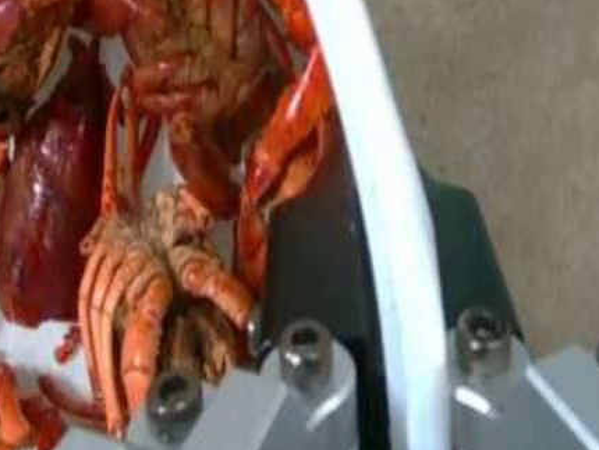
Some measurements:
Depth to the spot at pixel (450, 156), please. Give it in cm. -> 74.3cm
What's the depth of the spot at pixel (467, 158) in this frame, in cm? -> 73.6cm
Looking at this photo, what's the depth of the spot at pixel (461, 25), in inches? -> 28.4in
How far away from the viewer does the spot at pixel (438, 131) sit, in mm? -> 744mm
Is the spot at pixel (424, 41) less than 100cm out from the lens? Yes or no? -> Yes
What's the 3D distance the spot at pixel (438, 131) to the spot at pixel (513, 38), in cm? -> 10.9cm
